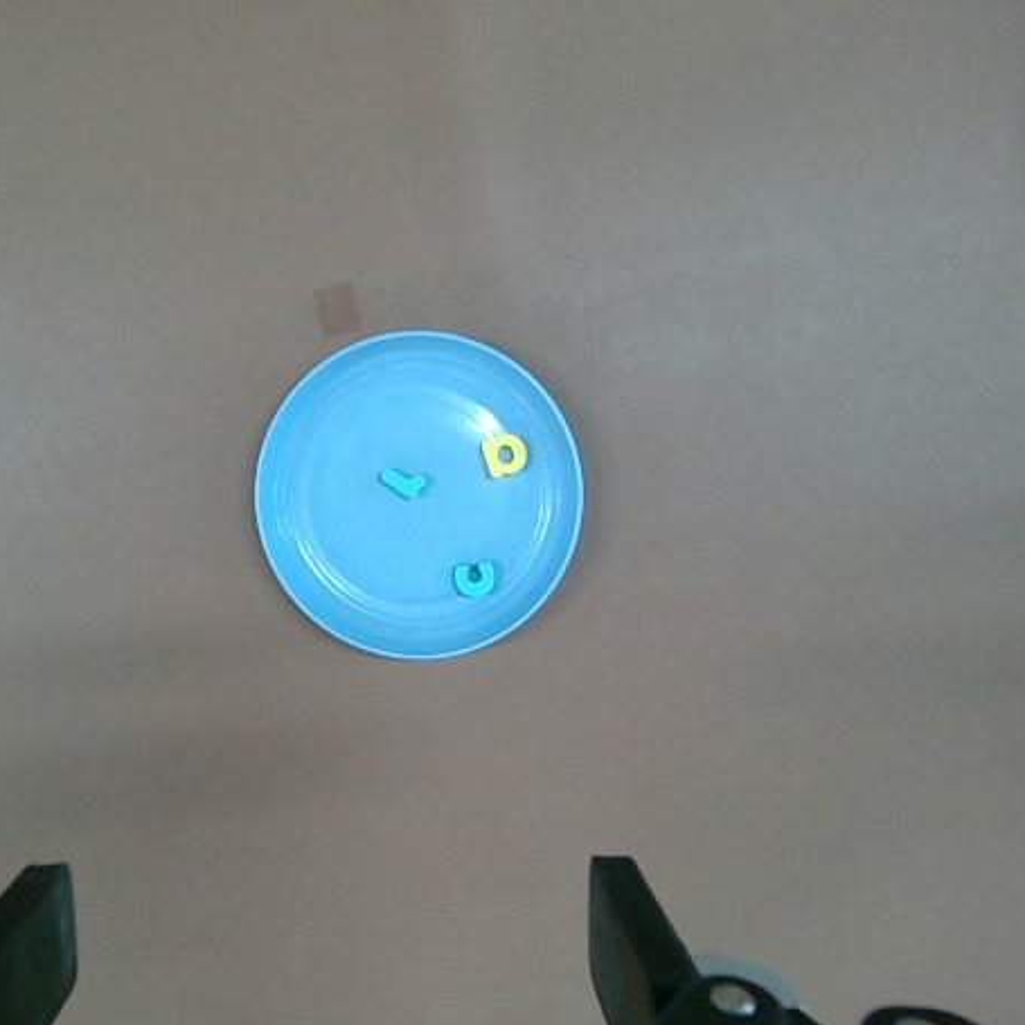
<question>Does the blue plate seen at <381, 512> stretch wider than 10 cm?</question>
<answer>yes</answer>
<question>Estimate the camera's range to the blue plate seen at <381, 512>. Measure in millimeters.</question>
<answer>545 mm</answer>
